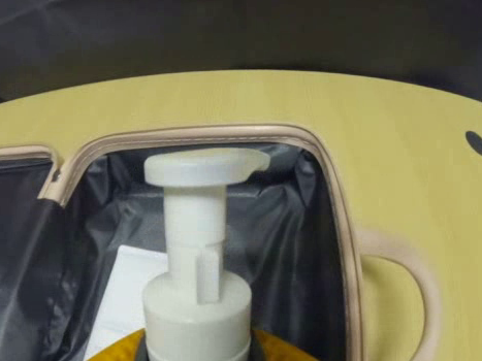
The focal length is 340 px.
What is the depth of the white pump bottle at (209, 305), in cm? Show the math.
True size ≈ 3.3 cm
Endpoints: (143, 304), (249, 306)
Size in pixels = √((249 − 143)² + (306 − 304)²) = 106 px
Depth = focal length × true size / size in pixels = 340 × 3.3 / 106 = 10.6 cm
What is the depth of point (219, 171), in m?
0.09
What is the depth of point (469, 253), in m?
0.27
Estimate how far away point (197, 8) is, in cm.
43.6
